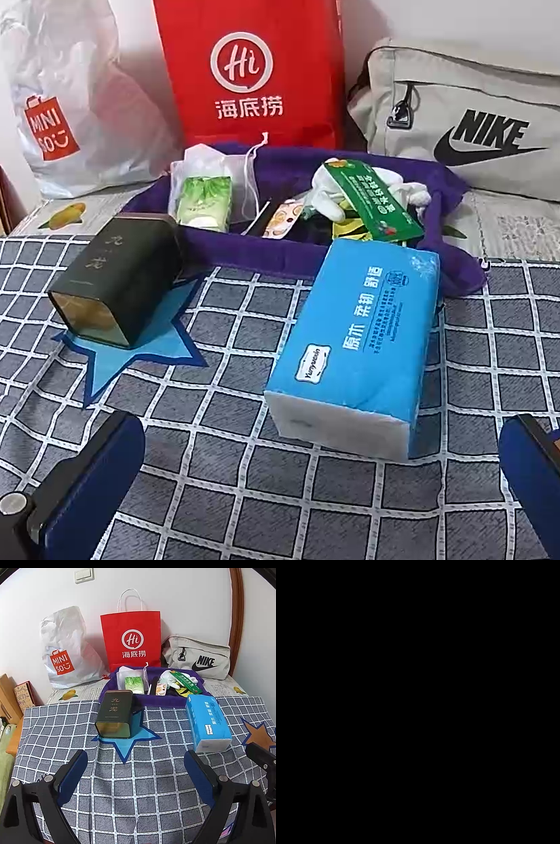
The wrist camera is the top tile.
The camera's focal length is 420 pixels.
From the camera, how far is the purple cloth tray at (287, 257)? The camera is separated from the purple cloth tray at (287, 257) by 37.7 cm.
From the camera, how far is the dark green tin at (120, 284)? The camera is separated from the dark green tin at (120, 284) by 33.2 cm.
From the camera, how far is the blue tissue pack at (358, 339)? The camera is separated from the blue tissue pack at (358, 339) by 25.1 cm.
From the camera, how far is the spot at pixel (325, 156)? The camera is separated from the spot at pixel (325, 156) by 52.0 cm.
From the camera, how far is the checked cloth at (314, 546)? The camera is separated from the checked cloth at (314, 546) by 20.9 cm.
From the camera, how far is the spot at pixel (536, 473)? The camera is separated from the spot at pixel (536, 473) by 7.6 cm.
